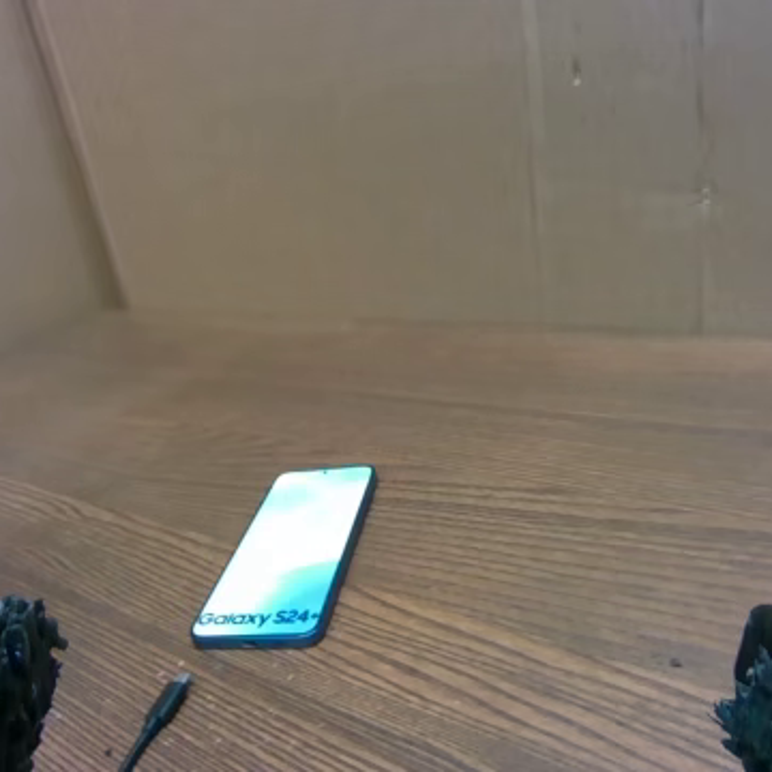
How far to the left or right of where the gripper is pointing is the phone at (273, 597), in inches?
It comes to 2.9 inches left.
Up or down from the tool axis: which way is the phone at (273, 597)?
Move the gripper down.
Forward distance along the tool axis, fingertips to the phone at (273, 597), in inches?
Something like 9.0 inches.
